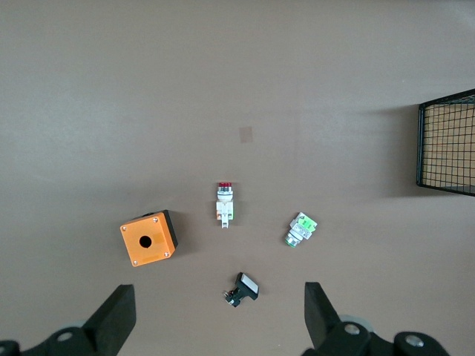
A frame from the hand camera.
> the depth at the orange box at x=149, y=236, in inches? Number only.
19.7
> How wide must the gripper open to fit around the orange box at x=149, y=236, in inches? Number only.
3.4
